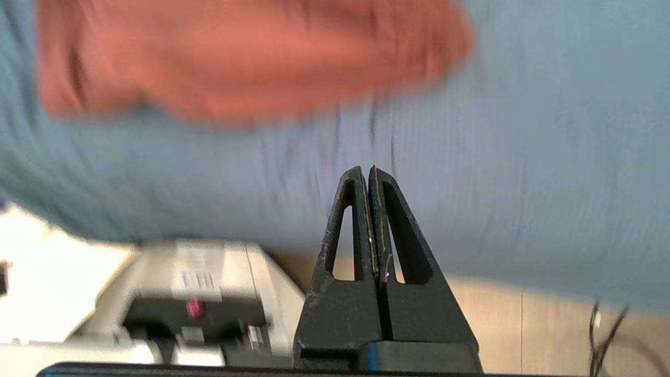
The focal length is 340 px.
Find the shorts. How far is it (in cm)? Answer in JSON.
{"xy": [246, 57], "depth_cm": 32.7}
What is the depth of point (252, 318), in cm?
64.3
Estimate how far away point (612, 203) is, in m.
0.315
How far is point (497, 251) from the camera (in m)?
0.362
